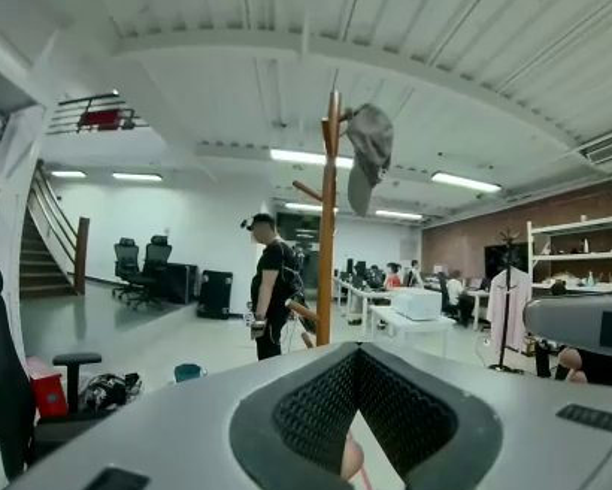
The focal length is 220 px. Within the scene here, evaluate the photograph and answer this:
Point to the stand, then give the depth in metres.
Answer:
(327,242), 0.498 metres

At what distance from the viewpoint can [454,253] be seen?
4.29 m

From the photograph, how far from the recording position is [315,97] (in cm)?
203.5

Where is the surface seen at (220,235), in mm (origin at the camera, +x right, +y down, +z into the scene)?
(-1674, -179, 4412)

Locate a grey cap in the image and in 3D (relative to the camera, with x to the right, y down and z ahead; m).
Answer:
(370,153), at (0.128, -0.189, 0.425)

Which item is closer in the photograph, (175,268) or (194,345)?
(194,345)

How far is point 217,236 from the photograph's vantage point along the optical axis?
441.0 cm

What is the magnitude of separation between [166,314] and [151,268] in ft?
2.90

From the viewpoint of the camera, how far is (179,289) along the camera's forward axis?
3.82 m

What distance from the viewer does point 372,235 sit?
484.1 centimetres

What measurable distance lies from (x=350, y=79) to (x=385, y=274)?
3757 mm

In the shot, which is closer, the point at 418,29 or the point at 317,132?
the point at 418,29

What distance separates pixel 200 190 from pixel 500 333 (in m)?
5.45

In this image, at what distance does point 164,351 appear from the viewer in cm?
257.6

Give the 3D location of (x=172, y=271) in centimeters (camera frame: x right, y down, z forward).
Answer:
(-231.6, 45.5, 378.5)

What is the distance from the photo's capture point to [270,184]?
4.81m

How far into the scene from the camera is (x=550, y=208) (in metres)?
2.42

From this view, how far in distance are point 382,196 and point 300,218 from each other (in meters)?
2.02
